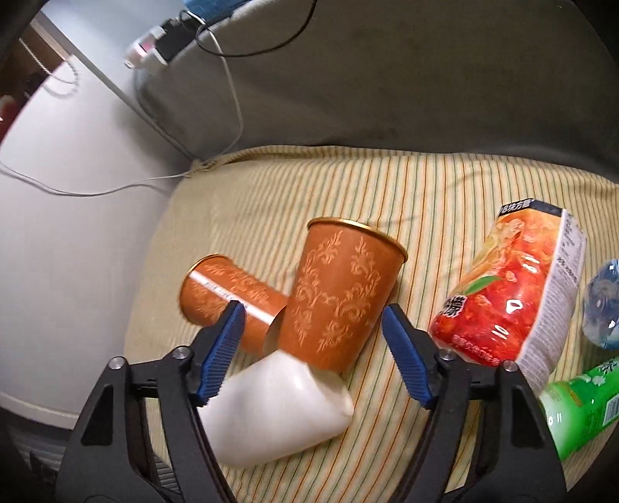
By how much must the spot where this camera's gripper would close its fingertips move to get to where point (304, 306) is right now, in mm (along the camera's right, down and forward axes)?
(-5, -2, 1)

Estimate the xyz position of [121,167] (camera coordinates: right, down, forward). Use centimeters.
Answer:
(-34.6, -14.0, 31.7)

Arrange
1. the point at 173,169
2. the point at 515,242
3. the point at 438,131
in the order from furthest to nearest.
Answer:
the point at 173,169 > the point at 438,131 > the point at 515,242

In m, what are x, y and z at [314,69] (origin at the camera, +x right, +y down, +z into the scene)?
(0.003, -0.180, 0.198)

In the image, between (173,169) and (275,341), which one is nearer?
(275,341)

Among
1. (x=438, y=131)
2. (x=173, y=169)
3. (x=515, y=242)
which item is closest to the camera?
(x=515, y=242)

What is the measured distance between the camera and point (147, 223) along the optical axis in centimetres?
38.5

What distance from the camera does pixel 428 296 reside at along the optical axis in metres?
0.157

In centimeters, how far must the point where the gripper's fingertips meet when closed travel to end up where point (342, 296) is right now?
1.8

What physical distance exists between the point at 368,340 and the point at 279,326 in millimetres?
66

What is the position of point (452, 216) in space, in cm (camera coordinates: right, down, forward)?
(11.6, -2.3, 17.1)

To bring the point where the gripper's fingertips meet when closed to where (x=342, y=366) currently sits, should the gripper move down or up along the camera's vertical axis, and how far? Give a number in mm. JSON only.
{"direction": "down", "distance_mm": 33}

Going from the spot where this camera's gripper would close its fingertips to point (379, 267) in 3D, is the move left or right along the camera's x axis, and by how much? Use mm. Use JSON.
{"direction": "right", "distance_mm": 36}

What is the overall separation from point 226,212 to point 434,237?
0.780 feet

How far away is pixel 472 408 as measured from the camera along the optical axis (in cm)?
10.8

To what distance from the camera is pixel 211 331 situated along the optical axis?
0.085 m

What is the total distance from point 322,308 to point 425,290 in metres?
0.086

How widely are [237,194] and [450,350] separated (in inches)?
11.26

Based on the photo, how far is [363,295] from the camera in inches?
4.93

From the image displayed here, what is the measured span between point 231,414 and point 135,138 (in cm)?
47.1

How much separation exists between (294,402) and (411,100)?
10.86 inches

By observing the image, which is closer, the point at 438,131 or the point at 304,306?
the point at 304,306

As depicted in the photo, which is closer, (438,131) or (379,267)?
(379,267)

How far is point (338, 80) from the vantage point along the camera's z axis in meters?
0.204

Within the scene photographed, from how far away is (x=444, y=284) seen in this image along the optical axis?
156 millimetres

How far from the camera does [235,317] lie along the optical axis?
9.9cm

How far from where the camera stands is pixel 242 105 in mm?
263
